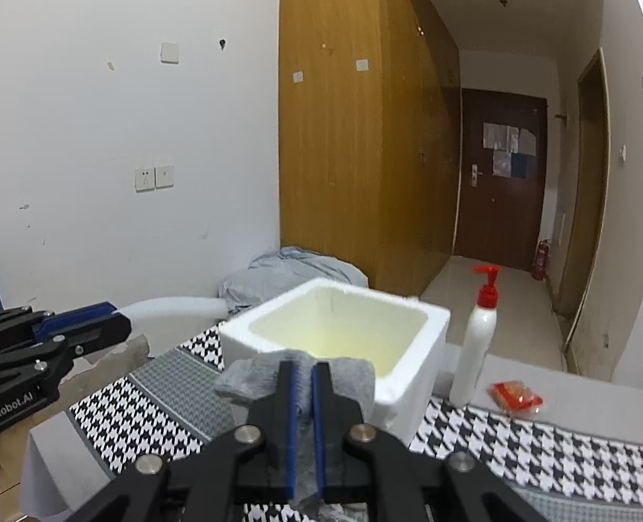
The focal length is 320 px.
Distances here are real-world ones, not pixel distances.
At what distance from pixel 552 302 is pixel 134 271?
10.406 ft

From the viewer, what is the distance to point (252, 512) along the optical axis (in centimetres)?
24.0

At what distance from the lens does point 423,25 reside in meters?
1.72

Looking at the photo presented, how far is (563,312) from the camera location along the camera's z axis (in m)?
2.19

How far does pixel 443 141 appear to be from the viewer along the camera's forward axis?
2.49 m

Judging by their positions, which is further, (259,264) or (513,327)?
(513,327)

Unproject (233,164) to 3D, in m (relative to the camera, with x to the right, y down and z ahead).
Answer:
(-0.401, -0.453, 1.411)

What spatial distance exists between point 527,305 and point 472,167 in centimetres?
173.7

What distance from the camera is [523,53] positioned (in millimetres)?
2546

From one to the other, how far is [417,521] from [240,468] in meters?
0.04

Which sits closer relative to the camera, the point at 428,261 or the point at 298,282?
the point at 298,282

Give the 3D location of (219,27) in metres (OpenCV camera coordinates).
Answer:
(-0.439, -1.081, 1.131)

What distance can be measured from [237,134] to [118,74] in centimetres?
64.8

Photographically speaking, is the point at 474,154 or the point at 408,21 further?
the point at 474,154

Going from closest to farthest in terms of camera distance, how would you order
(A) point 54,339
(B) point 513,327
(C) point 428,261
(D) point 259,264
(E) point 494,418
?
1. (A) point 54,339
2. (E) point 494,418
3. (D) point 259,264
4. (B) point 513,327
5. (C) point 428,261

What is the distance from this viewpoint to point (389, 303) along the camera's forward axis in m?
0.35

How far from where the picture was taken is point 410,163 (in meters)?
1.77

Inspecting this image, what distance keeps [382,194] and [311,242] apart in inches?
18.54

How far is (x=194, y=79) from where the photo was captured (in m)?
1.11

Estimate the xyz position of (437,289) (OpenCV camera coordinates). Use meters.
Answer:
(1.035, 0.235, 2.725)

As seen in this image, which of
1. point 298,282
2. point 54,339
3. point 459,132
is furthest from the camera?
point 459,132

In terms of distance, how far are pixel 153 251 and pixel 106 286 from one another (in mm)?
236

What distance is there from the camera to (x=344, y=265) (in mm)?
1562
